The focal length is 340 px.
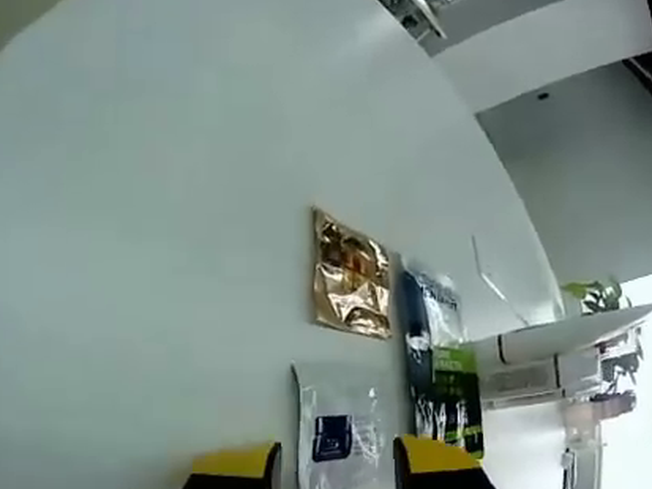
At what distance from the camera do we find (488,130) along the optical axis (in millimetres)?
2991

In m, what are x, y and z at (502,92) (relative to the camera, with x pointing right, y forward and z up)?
(1.389, 2.221, 1.280)

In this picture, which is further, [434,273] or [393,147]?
[393,147]

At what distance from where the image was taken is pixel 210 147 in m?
0.15

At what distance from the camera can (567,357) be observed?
0.662 feet

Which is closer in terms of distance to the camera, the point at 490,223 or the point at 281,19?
the point at 281,19

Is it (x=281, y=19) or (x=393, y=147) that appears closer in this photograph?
(x=281, y=19)

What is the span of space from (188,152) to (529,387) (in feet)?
0.93

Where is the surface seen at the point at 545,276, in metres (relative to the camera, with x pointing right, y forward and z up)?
(0.777, 0.998, -0.090)

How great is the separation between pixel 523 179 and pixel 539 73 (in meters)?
0.99

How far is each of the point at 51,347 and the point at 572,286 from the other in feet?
4.37

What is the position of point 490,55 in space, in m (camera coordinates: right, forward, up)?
(1.179, 1.973, 1.448)

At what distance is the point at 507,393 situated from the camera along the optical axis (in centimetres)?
22.8

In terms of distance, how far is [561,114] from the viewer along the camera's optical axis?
8.057 feet

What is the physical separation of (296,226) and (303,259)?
1.8 centimetres

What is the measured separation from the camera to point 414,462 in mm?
82

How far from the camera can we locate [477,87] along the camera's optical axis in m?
2.24

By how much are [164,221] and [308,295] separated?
7.6 centimetres

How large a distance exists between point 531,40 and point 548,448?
2534 millimetres

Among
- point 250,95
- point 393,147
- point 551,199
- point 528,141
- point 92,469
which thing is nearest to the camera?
point 92,469

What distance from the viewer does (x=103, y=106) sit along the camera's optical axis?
0.365 feet

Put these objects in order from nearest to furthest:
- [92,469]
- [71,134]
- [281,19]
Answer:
[92,469] → [71,134] → [281,19]

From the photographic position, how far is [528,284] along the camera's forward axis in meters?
0.64
